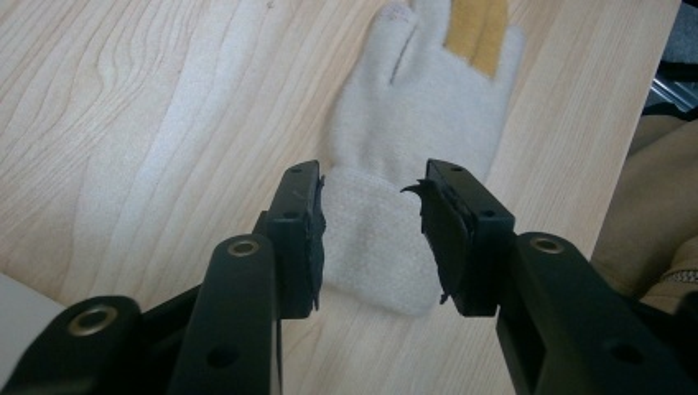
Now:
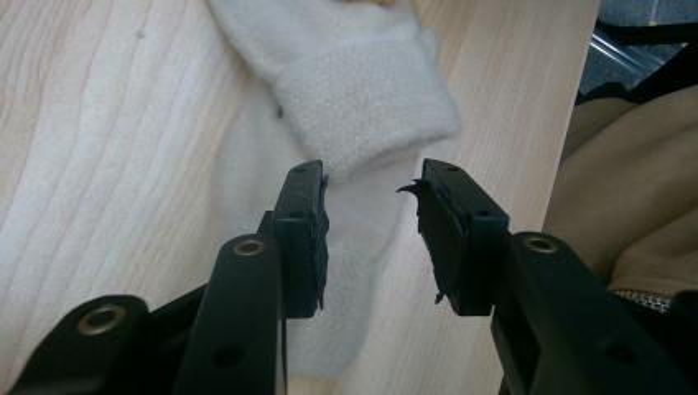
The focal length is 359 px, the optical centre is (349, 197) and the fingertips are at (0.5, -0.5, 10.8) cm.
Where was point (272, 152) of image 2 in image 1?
[385, 112]
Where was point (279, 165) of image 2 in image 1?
[391, 124]
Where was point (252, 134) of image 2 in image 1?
[364, 97]
